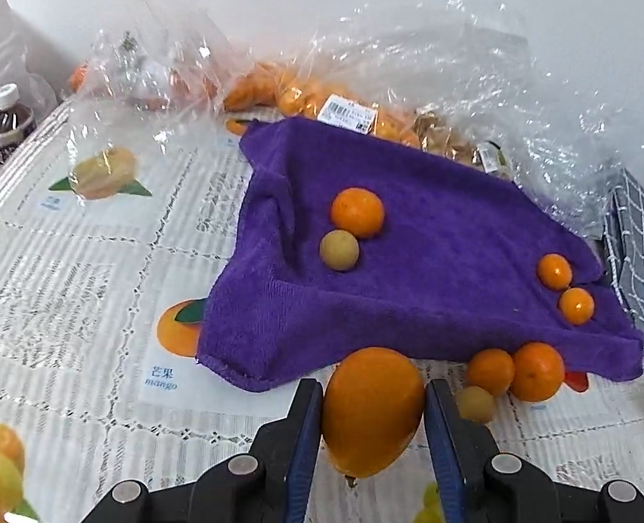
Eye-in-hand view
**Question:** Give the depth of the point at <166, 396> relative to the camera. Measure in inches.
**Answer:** Around 7.1 in.

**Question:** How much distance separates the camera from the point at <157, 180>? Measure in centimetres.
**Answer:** 29.1 cm from the camera.

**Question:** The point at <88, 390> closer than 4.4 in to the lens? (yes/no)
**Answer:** No

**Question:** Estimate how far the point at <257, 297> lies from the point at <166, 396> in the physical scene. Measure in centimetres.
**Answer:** Just about 7.0 cm.

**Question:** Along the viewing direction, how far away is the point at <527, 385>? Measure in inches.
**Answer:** Looks like 8.8 in.

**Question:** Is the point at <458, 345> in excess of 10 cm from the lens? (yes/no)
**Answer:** Yes

